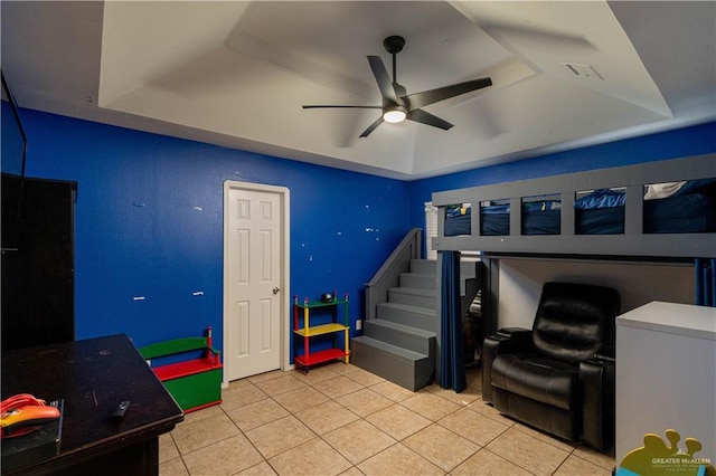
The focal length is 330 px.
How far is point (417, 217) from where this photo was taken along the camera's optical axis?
537 centimetres

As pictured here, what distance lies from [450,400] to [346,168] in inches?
120

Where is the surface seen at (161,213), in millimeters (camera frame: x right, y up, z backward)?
(-1900, 233, -3229)

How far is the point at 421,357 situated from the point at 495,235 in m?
1.51

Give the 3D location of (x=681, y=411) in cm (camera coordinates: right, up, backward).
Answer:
(143, -77, -147)

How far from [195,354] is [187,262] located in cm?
95

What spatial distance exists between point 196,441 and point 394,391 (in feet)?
6.07

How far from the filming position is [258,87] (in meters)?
3.04

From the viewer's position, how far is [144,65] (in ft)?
7.79

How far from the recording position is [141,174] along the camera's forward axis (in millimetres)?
3125

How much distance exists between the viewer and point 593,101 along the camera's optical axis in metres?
2.97

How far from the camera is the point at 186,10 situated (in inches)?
75.7

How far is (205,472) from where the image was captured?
7.31 ft

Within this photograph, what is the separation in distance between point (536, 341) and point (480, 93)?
8.32ft

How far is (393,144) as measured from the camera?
4.42 metres

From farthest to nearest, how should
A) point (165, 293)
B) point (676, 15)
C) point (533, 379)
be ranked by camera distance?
point (165, 293), point (533, 379), point (676, 15)

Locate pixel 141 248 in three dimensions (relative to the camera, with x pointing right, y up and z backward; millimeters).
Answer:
(-2018, -99, -3109)

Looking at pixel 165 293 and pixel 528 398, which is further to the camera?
pixel 165 293

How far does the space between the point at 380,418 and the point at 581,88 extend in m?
3.38

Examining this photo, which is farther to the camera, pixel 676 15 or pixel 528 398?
pixel 528 398

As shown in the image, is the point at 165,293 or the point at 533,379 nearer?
the point at 533,379

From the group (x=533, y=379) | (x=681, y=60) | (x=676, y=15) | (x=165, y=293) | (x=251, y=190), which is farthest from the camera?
(x=251, y=190)

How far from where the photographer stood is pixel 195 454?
2422mm
